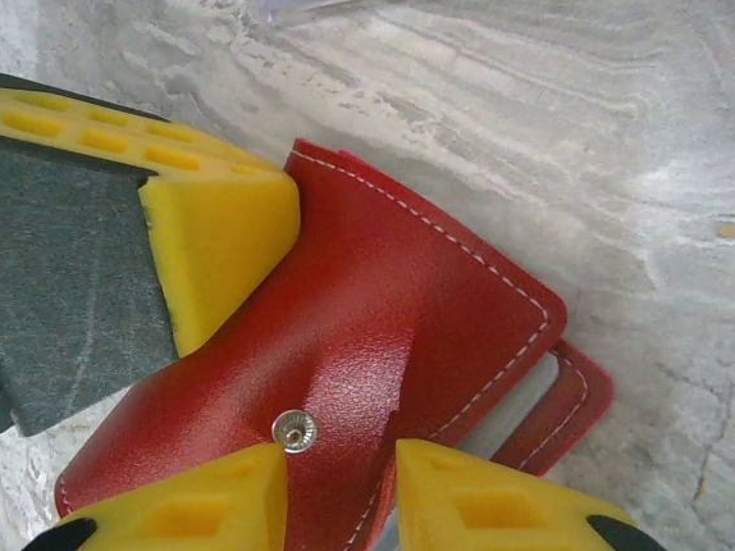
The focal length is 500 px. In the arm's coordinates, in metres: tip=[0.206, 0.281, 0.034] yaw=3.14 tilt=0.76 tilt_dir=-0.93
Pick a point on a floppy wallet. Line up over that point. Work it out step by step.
Floppy wallet: at (393, 328)
Going straight down, the gripper lands at: (354, 458)
Gap right in the image ≈ 0.009 m
Gap up in the image ≈ 0.025 m
Image right, in the arm's axes = (cos(yaw), sin(yaw)) = (cos(3.14), sin(3.14)) = (-1.000, 0.002)
Image up, in the arm's axes = (-sin(yaw), cos(yaw)) = (-0.002, -1.000)
Move = gap right × image right + gap up × image up = 0.009 × (-1.000, 0.002) + 0.025 × (-0.002, -1.000) = (-0.009, -0.025) m
Target = tip + move = (0.206, 0.281) + (-0.009, -0.025) = (0.197, 0.256) m
Distance to move = √((-0.009)² + (-0.025)²) = 0.027 m
Lined up before the move (within 0.02 m)? 0.027 ≥ 0.02, so no
